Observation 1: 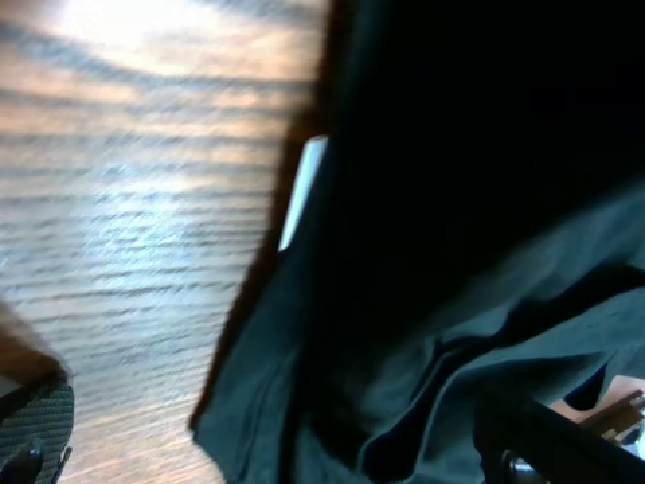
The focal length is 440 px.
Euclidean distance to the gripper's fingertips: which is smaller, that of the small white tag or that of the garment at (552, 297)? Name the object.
the small white tag
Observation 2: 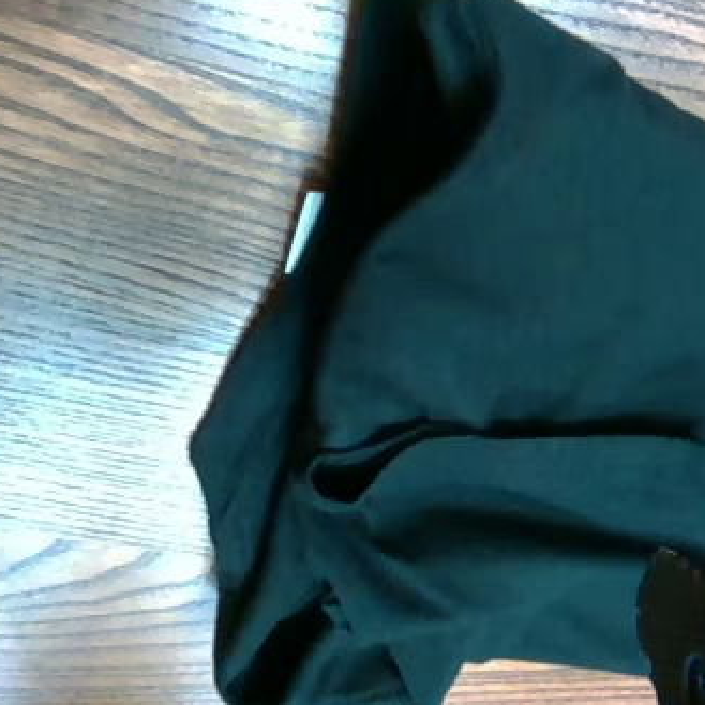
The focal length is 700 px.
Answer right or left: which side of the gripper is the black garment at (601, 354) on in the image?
right
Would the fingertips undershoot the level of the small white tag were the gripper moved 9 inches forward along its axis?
no
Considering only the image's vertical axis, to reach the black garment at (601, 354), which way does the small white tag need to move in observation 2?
down
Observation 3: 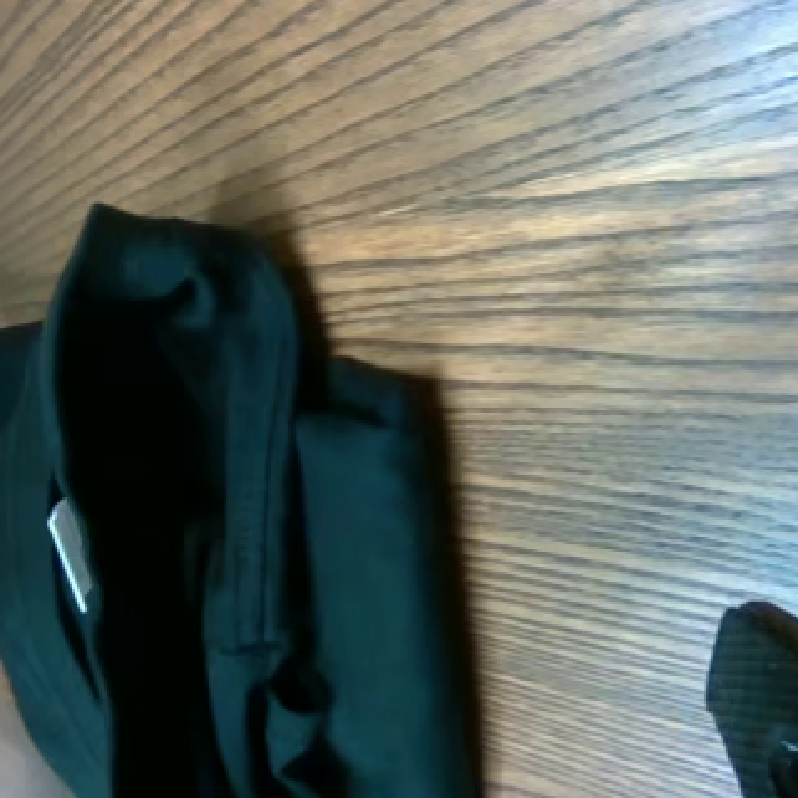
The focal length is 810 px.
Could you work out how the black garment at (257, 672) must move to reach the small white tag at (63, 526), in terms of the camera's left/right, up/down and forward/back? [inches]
1.9 inches to the left, 1.7 inches up, 0.6 inches back
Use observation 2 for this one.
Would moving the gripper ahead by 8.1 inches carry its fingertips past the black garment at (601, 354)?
yes
